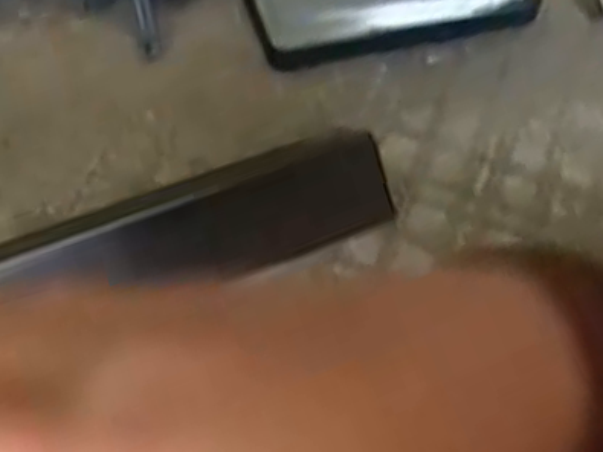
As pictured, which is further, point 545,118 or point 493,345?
point 545,118

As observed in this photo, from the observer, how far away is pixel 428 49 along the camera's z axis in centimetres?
45.2

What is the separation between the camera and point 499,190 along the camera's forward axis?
1.354 ft

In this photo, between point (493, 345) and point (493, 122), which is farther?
point (493, 122)

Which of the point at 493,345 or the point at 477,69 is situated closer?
the point at 493,345

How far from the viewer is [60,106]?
40.7cm

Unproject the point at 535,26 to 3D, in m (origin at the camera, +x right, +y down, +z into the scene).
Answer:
(0.105, -0.090, 0.461)

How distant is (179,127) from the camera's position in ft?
1.34

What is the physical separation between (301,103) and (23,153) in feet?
0.39

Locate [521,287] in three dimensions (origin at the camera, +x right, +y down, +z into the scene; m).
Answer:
(0.046, 0.013, 0.219)

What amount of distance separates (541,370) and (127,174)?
22.9 cm

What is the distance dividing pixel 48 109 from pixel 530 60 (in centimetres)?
21.3

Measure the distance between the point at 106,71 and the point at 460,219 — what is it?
159 millimetres

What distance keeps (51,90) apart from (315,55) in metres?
0.12

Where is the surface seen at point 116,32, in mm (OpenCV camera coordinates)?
(-81, -84, 431)

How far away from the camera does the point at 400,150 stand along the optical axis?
418 mm

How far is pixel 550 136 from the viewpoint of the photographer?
0.43m

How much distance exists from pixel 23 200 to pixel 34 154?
21mm

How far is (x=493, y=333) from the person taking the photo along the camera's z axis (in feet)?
0.69

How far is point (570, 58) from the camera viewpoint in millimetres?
458

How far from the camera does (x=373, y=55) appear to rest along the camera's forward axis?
44.5 cm
